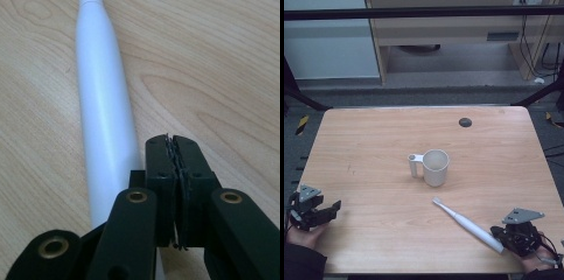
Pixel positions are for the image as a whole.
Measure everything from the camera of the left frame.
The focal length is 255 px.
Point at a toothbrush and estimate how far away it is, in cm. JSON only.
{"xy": [102, 110], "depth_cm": 12.7}
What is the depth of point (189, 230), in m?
0.07
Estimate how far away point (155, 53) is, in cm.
15.4
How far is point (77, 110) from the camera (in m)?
0.14
